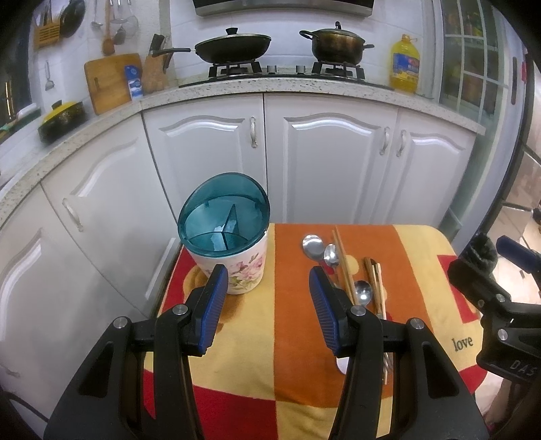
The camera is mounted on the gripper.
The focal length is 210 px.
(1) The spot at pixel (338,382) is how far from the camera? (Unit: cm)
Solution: 20 cm from the camera.
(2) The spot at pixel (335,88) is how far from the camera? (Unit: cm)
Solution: 49 cm from the camera.
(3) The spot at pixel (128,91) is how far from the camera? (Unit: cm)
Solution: 71 cm from the camera.
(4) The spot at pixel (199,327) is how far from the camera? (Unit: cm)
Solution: 7 cm from the camera.
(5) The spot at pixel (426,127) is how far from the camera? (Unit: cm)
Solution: 53 cm from the camera.
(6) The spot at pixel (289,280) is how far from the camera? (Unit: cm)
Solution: 32 cm from the camera.
